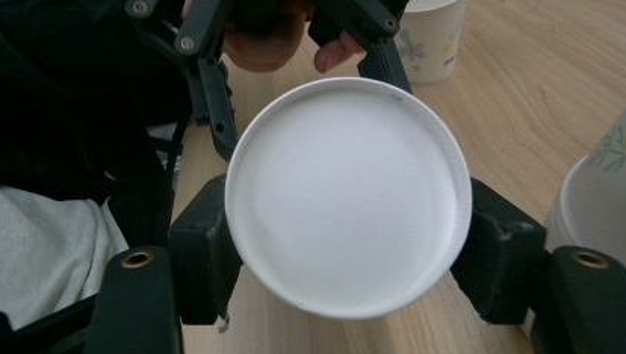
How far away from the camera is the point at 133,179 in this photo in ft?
1.546

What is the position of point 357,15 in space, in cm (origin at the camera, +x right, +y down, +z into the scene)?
(2.1, -7.6, 15.5)

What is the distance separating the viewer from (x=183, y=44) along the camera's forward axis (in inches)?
5.10

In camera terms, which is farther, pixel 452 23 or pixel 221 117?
pixel 452 23

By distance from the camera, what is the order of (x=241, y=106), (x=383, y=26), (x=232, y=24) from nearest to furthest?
1. (x=383, y=26)
2. (x=232, y=24)
3. (x=241, y=106)

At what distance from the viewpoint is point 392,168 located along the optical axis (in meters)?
0.076

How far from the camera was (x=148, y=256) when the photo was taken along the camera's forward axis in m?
0.068

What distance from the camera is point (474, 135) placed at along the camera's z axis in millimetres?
271

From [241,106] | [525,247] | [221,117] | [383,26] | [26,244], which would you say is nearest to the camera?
[525,247]

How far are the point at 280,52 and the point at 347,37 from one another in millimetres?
56

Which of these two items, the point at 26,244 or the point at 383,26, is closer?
the point at 383,26

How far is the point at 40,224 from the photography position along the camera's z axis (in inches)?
11.00

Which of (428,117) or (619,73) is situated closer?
(428,117)

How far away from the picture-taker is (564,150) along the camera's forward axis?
9.41 inches

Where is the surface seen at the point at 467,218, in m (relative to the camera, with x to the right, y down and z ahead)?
(0.033, 0.009, 0.071)

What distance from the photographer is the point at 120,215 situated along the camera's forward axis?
341 mm

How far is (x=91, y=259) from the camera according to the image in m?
0.268

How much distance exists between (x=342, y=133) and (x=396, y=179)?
0.64 inches

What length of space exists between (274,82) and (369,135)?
35.3 centimetres

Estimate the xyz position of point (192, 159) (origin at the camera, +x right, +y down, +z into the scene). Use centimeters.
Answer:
(-13.0, -1.9, 35.5)

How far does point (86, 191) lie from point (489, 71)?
436 mm

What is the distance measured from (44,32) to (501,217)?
0.332m

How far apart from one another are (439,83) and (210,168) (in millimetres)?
244
